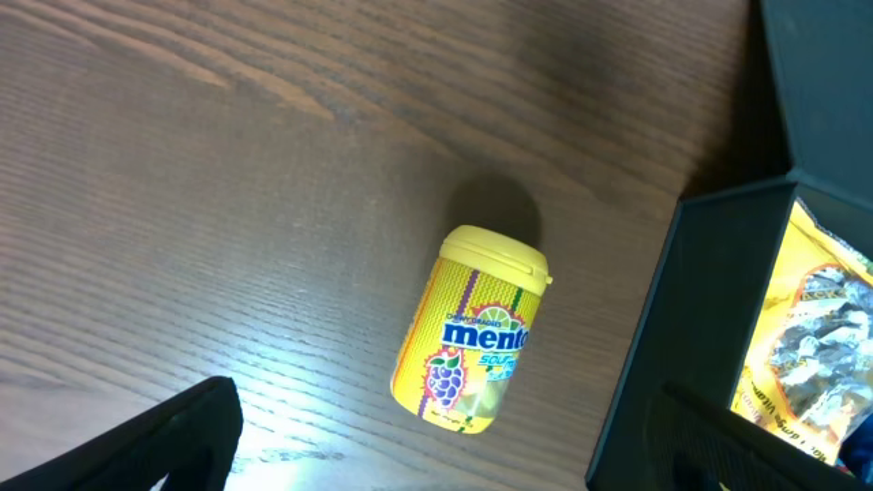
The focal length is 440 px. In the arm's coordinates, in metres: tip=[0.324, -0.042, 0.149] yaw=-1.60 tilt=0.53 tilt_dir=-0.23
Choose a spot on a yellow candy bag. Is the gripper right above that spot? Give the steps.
Yellow candy bag: at (805, 393)
Spot straight below the gripper: (409, 330)
Gap right in the image ~ 0.182 m
Gap up in the image ~ -0.027 m
Image right, in the arm's axes = (cos(yaw), sin(yaw)) = (cos(-1.60), sin(-1.60)) = (-0.029, -1.000)
Image up, in the arm's axes = (-sin(yaw), cos(yaw)) = (1.000, -0.029)
Move = gap right * image right + gap up * image up = 0.182 * (-0.029, -1.000) + (-0.027) * (1.000, -0.029) = (-0.032, -0.181) m
Target = tip + move = (0.324, -0.042) + (-0.032, -0.181) = (0.292, -0.223) m
Distance to move = sqrt((-0.032)**2 + (-0.181)**2) = 0.184 m
Lined up (within 0.02 m)? 0.184 >= 0.02, so no
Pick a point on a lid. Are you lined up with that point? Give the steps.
Lid: at (483, 250)
Spot straight below the gripper: (409, 330)
Gap right in the image ~ 0.033 m
Gap up in the image ~ 0.038 m
Image right, in the arm's axes = (cos(yaw), sin(yaw)) = (cos(-1.60), sin(-1.60)) = (-0.029, -1.000)
Image up, in the arm's axes = (-sin(yaw), cos(yaw)) = (1.000, -0.029)
Move = gap right * image right + gap up * image up = 0.033 * (-0.029, -1.000) + 0.038 * (1.000, -0.029) = (0.037, -0.034) m
Target = tip + move = (0.324, -0.042) + (0.037, -0.034) = (0.361, -0.076) m
Distance to move = sqrt(0.037**2 + (-0.034)**2) = 0.050 m
Lined up (within 0.02 m)? 0.050 >= 0.02, so no
